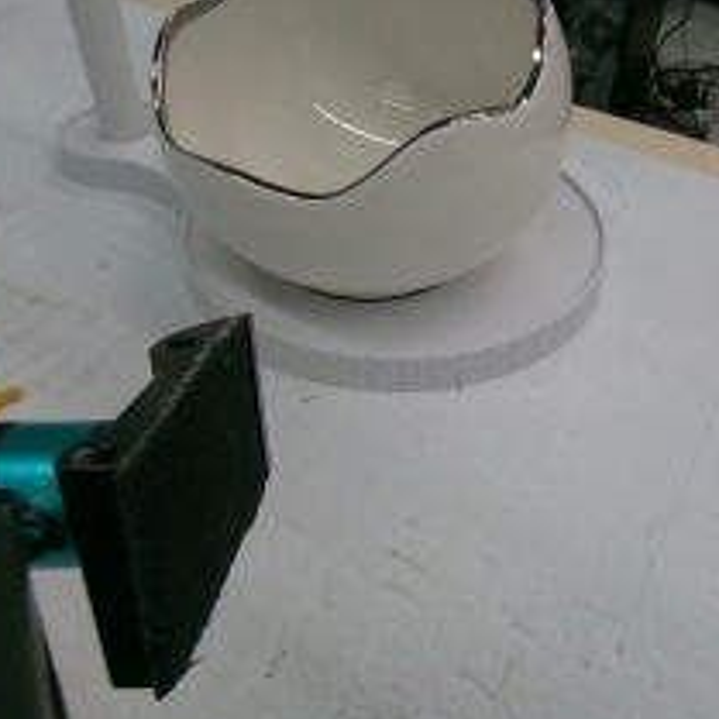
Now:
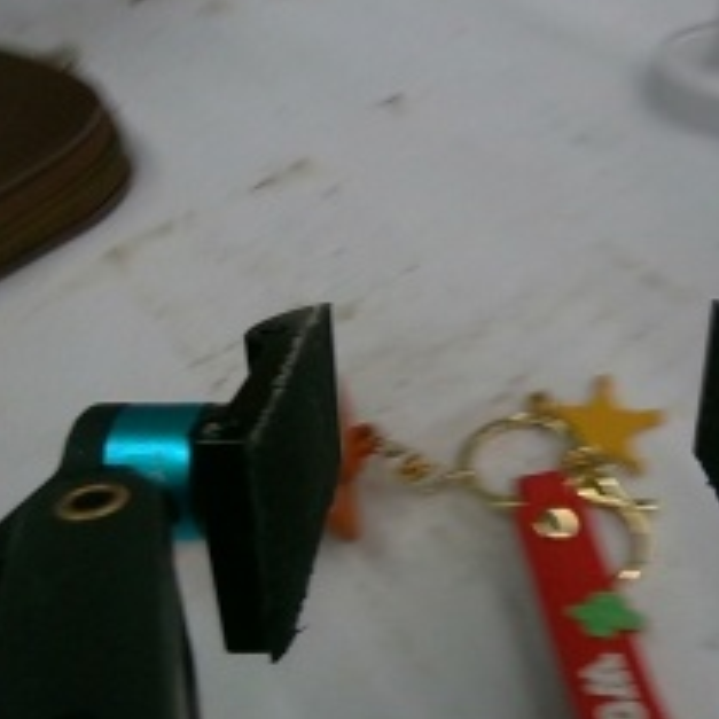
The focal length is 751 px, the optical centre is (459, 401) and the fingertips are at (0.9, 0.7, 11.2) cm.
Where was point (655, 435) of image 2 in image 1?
[13, 406]
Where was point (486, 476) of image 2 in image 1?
out of view
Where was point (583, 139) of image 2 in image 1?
out of view
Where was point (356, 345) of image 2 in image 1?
out of view
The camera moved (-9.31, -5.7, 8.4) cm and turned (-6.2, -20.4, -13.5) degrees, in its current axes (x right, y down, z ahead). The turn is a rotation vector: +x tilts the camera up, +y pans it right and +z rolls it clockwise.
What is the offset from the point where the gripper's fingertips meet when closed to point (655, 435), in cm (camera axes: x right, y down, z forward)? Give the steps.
Match in image 1: (13, 406)
Lens distortion: small
Corrected for the turn = (13, 406) rotated by (6.2, 20.4, 13.5) degrees = (336, 266)
Disparity in x = 336 - 655 = -319 px
Pixels from centre = 336 - 459 = -123 px
Depth = (focal length * move right - pixels from centre * move ahead) / disparity = (751 * (-9.31) - (-123) * 8.4) / (-319) = (-6991.81 - (-1033.2)) / (-319) = -5958.61 / (-319) = 18.7 cm
Right of the camera = (x - centre x) * depth / focal length = (655 - 459) * 18.7 / 751 = 4.9 cm
Down from the camera = (y - centre y) * depth / focal length = (435 - 401) * 18.7 / 751 = 0.8 cm
From the fingertips = (right, down, depth) - fingertips = (4.9, 0.8, 18.7) - (0.9, 0.7, 11.2) = (4.0, 0.1, 7.5) cm
If I closed now, would that point be between the fingertips? no
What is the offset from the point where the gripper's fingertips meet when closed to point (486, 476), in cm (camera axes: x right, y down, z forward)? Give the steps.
Match in image 1: out of view, so can't triangulate
Depth ~ 18.0 cm
Right of the camera = (x - centre x) * depth / focal length = (486 - 459) * 18.0 / 751 = 0.6 cm
Down from the camera = (y - centre y) * depth / focal length = (476 - 401) * 18.0 / 751 = 1.8 cm
From the fingertips = (right, down, depth) - fingertips = (0.6, 1.8, 18.0) - (0.9, 0.7, 11.2) = (-0.3, 1.1, 6.8) cm
If I closed now, would that point be between the fingertips? no
